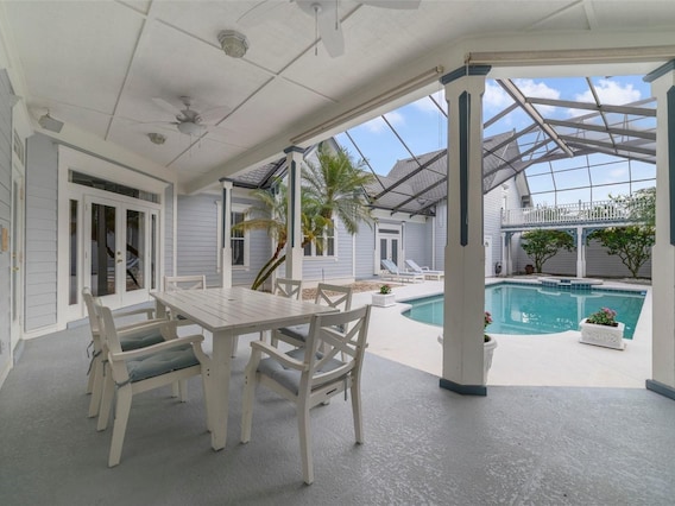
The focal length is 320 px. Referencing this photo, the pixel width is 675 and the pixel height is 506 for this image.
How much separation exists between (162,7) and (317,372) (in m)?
2.86

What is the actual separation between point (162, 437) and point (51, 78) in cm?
376

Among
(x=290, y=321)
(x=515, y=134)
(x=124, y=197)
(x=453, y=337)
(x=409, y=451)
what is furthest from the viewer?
(x=515, y=134)

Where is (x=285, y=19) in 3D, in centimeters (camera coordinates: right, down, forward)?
(-40, -182, 252)

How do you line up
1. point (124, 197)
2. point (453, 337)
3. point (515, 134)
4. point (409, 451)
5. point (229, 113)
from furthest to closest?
point (515, 134), point (124, 197), point (229, 113), point (453, 337), point (409, 451)

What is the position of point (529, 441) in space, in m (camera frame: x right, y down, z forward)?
(1.19, 1.17, 1.97)

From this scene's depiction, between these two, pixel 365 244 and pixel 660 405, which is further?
pixel 365 244

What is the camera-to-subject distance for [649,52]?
8.10 feet

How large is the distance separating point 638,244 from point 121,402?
16.2 metres

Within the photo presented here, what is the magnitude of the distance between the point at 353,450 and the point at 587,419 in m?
1.68

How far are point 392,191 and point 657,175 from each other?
9693 mm

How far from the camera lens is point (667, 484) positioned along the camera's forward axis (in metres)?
1.60

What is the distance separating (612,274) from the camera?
13612 mm

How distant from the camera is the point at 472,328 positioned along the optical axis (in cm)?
261

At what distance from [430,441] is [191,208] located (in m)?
8.16

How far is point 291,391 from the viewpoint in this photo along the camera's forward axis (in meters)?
1.77

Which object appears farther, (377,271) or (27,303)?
(377,271)

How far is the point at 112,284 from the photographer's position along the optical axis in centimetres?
594

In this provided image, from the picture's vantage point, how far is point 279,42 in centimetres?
280

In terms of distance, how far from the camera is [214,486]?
5.27 feet

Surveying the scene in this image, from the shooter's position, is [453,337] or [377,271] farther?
[377,271]

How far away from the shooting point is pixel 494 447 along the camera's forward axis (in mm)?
1917

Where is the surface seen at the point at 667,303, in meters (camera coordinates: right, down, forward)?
(2.62, 0.40, 2.51)
